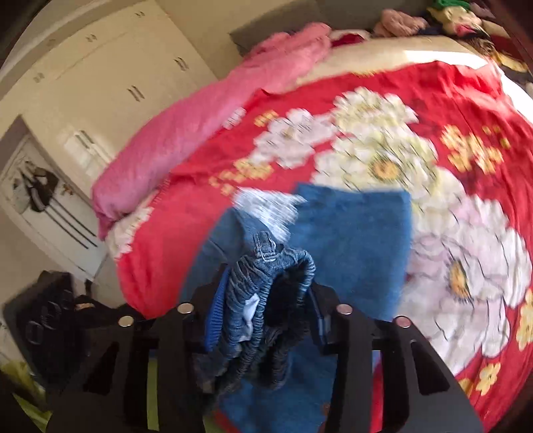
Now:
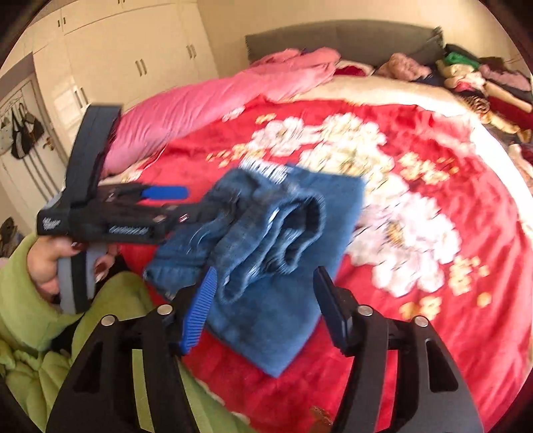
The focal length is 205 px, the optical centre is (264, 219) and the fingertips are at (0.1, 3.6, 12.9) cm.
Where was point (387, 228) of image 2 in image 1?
[449, 273]
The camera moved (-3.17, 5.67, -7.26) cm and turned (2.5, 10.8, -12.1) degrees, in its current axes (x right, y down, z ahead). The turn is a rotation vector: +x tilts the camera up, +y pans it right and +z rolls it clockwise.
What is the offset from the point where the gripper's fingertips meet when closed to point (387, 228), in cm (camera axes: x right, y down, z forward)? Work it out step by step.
In image 1: (449, 273)
Lens distortion: too large to triangulate
Depth ≈ 18.8 cm
Right of the camera ≈ 13.0 cm
Down from the camera ≈ 1.0 cm
Offset = (right, down, depth) − fingertips = (13.0, 1.0, 18.8) − (0.1, 3.6, 12.9) = (12.9, -2.6, 5.9) cm
If I closed now, would that point be between the fingertips? no
